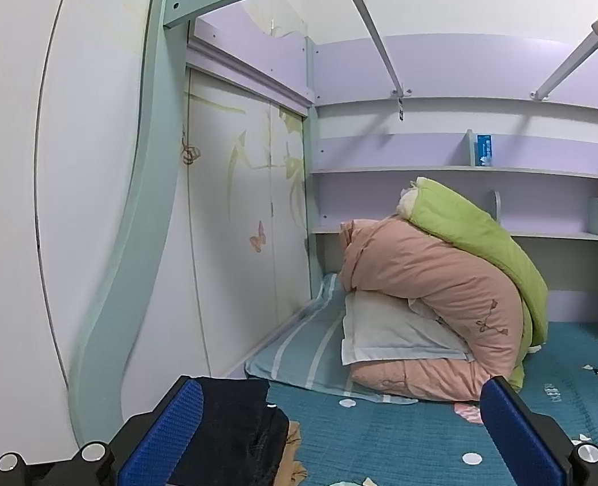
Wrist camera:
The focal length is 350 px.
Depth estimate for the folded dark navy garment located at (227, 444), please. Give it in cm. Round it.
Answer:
50 cm
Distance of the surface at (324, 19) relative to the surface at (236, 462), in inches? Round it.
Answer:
65 in
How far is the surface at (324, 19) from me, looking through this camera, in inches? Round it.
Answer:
54 in
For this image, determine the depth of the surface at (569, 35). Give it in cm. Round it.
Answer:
95 cm
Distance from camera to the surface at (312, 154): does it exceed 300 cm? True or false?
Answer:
False
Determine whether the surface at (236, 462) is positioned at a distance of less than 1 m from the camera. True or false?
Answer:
True
